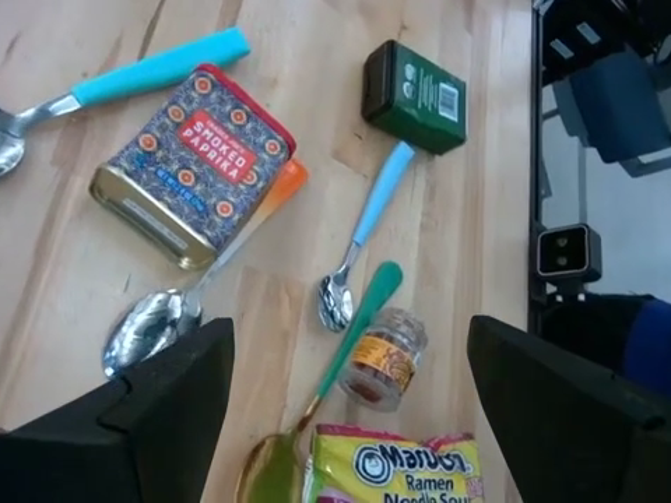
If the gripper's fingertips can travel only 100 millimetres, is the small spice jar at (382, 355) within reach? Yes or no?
No.
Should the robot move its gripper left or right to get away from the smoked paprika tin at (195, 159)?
Right.
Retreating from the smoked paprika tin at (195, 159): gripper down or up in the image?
Down.
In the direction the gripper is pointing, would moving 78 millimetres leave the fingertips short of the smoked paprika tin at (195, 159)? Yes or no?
Yes.
